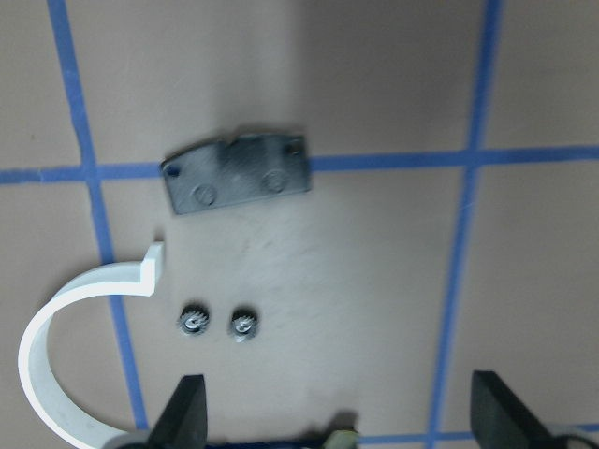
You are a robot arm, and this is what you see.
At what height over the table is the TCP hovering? roughly 0.155 meters
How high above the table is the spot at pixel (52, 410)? roughly 0.015 meters
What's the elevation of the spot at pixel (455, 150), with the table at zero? roughly 0.000 meters
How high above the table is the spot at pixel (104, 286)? roughly 0.025 meters
